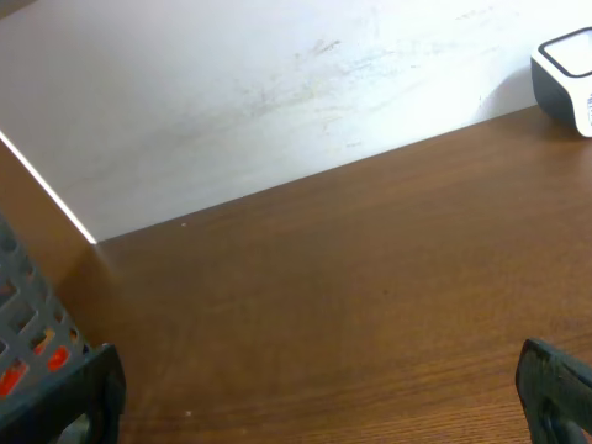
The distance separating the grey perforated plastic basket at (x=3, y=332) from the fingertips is 27 centimetres.
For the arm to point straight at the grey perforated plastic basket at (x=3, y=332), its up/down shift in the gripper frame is 11 centimetres down.
